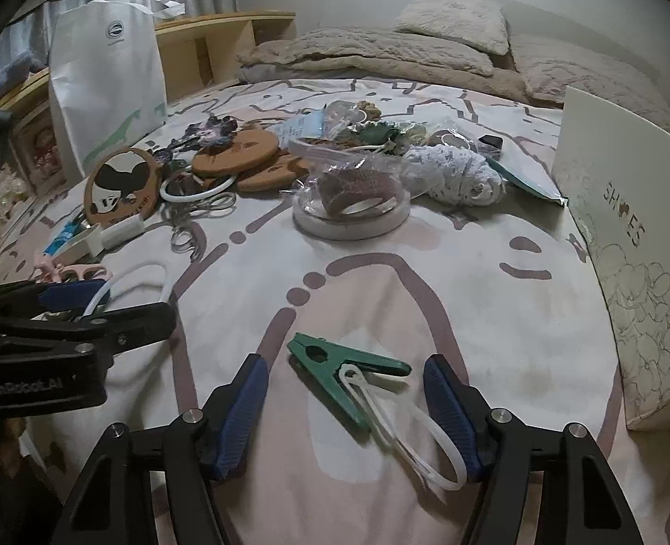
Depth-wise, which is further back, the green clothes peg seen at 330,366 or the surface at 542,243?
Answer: The surface at 542,243.
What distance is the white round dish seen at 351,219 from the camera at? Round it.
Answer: 18 cm.
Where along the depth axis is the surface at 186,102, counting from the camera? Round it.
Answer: 65 cm.
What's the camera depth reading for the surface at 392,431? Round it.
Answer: 10 cm.
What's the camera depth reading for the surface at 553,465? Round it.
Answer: 5 cm.
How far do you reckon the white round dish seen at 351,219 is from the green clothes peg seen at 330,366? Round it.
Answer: 10 cm.
